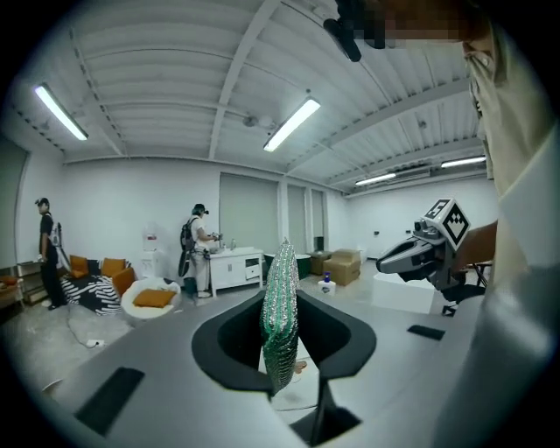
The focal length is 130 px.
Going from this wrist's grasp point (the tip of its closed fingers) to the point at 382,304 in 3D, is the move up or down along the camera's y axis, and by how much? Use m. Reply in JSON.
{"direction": "down", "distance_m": 0.934}

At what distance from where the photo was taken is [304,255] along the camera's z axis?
11.055 ft

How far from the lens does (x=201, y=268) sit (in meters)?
2.03

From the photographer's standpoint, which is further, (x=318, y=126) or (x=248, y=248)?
(x=248, y=248)

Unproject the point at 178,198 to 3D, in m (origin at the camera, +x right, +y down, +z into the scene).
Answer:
(-2.064, -0.557, 2.262)

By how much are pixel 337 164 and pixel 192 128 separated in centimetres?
331.6

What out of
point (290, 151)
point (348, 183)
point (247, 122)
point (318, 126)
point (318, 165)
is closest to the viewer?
point (247, 122)

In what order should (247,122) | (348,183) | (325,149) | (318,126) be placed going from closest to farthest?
(247,122)
(318,126)
(325,149)
(348,183)

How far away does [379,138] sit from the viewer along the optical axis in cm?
194.7

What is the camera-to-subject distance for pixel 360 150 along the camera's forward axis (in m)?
2.46

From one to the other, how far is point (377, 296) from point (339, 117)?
2.63 meters

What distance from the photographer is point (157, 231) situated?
200.5 centimetres

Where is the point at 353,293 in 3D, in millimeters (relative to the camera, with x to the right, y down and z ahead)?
(1396, 1286, 2139)

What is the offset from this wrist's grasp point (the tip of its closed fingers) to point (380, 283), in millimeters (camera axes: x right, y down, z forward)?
(1226, 667, 1207)

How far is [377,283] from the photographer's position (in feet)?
4.43

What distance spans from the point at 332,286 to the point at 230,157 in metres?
3.05

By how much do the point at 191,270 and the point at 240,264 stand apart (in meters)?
0.96

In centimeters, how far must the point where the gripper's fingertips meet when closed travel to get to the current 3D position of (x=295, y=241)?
378.0

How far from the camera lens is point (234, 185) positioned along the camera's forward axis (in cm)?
301.1

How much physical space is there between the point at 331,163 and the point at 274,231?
7.737 ft

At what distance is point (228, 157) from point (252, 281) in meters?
2.71

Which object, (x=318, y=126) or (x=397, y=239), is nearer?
(x=318, y=126)

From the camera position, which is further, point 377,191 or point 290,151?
point 377,191

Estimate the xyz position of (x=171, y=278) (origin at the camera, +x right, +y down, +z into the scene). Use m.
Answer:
(-2.117, 1.045, 2.061)

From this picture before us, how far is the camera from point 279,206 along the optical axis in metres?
3.62

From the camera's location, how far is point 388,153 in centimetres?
236.6

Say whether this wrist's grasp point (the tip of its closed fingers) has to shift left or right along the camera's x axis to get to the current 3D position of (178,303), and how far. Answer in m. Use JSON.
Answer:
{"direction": "left", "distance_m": 1.494}
